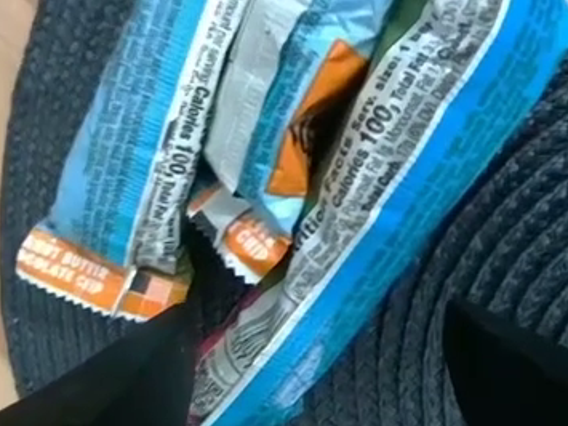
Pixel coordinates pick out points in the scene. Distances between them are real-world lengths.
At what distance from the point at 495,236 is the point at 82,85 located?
0.350ft

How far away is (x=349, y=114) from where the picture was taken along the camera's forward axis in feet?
0.307

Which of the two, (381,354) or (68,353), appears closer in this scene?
(381,354)

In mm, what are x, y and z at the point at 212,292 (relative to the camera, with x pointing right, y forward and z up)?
(-18, 131, -20)

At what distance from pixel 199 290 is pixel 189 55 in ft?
0.199

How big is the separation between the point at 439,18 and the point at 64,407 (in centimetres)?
7.8

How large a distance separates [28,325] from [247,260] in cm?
9.4

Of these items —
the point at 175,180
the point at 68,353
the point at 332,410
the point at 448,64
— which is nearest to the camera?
the point at 448,64

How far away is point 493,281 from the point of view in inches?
4.48

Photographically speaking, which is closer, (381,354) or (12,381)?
(381,354)

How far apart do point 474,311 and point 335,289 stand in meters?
0.026

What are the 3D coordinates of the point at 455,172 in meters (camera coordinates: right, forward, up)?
(0.030, 0.092, 0.007)

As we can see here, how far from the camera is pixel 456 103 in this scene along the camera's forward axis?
0.281ft

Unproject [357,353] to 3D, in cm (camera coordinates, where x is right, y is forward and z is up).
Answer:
(1.8, 12.4, -3.4)

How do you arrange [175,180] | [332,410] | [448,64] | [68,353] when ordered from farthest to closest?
[68,353], [332,410], [175,180], [448,64]

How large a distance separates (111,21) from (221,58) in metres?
0.048

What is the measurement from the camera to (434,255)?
0.381ft

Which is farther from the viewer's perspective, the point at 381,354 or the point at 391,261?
the point at 381,354

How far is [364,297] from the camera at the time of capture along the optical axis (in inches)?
4.00

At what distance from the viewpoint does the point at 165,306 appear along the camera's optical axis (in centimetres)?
12.2

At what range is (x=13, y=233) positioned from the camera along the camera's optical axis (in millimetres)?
150

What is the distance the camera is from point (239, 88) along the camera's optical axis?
9.5cm

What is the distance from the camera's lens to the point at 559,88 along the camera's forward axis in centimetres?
10.4
